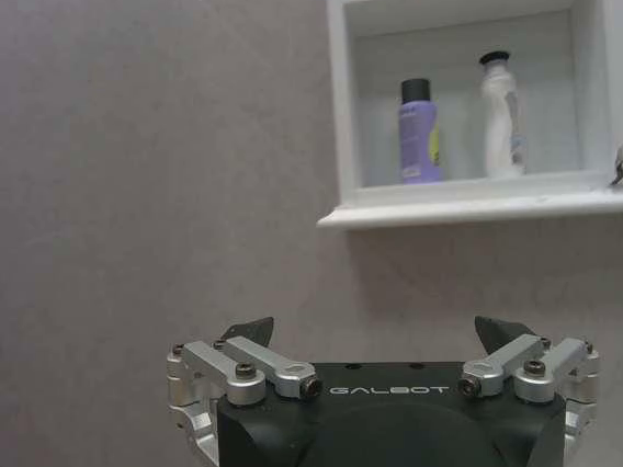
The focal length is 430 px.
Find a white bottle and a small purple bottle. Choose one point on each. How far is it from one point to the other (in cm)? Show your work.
White bottle: pixel (502, 140), depth: about 41.4 cm
Small purple bottle: pixel (418, 111), depth: about 42.2 cm
Difference in the image plane: about 8.6 cm
Depth difference = 42.2 - 41.4 = 0.8 cm
Total distance = sqrt(difference in the image plane^2 + depth difference^2) = sqrt(8.6^2 + 0.8^2) = 8.6 cm
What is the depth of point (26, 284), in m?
0.566
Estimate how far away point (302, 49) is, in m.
0.510
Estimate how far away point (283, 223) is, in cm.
52.9
